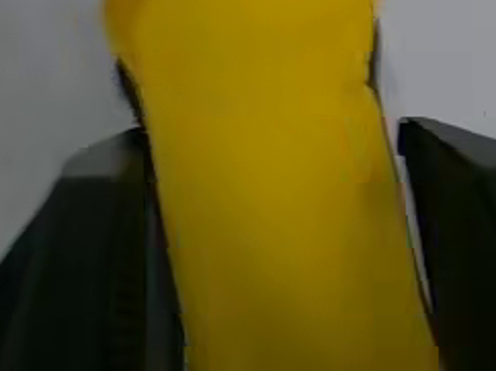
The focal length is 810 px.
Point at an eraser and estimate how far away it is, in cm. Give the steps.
Location: (283, 210)
Endpoints: (166, 246), (402, 202)
Size in the image = sqrt((402 - 166)^2 + (246 - 202)^2) = 240 px
Physical size ≈ 3.0 cm
Distance from the camera = focal length * physical size / size in the image = 810 * 3.0 / 240 = 10.1 cm
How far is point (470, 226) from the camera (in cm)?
8.1
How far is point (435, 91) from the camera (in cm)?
12.5
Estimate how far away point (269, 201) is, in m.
0.10
